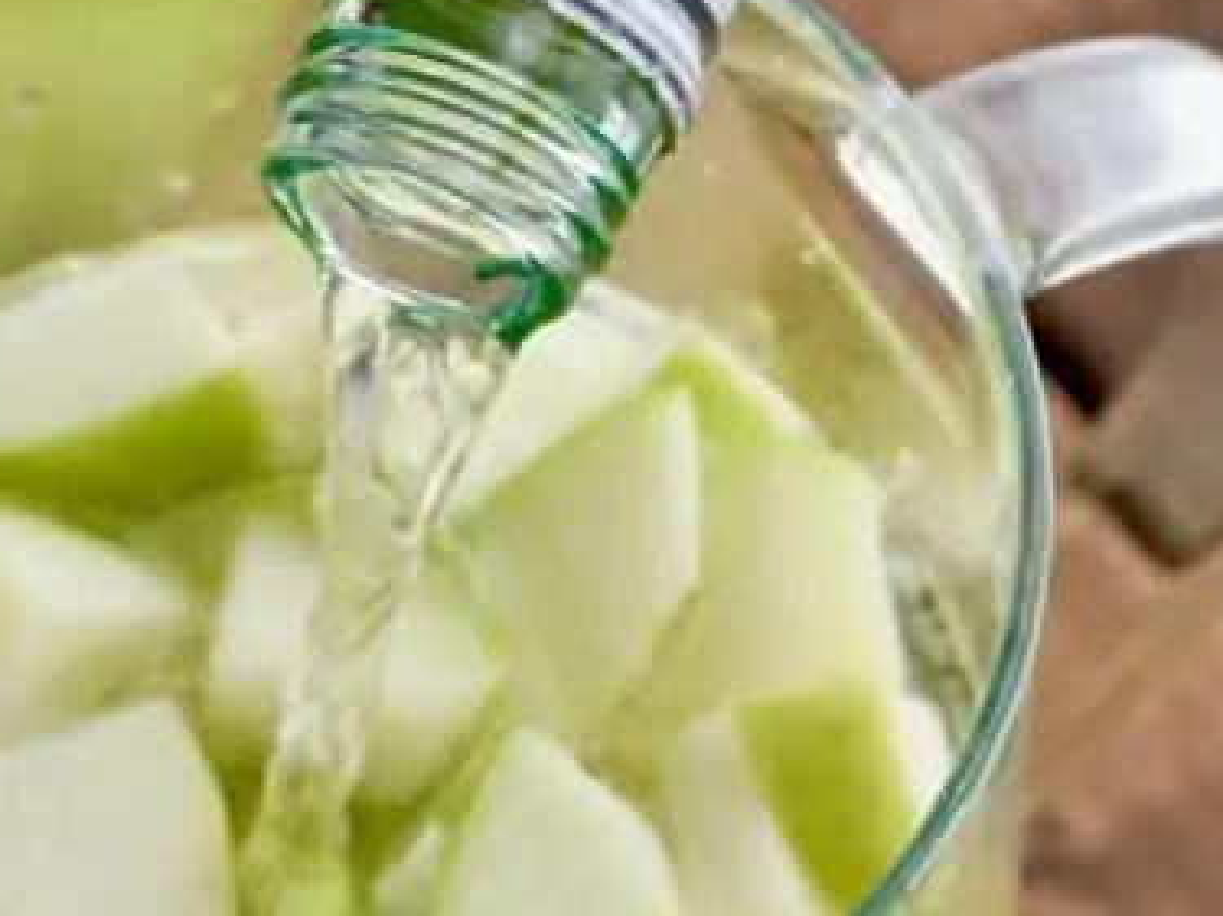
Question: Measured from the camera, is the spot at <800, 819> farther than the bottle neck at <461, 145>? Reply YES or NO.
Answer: YES

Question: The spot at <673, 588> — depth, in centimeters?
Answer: approx. 56.1 cm

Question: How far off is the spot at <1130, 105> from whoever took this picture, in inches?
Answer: approx. 21.7 in

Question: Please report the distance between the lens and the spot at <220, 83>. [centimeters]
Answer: approx. 62.9 cm

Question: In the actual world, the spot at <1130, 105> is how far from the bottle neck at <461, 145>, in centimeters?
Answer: approx. 9.9 cm

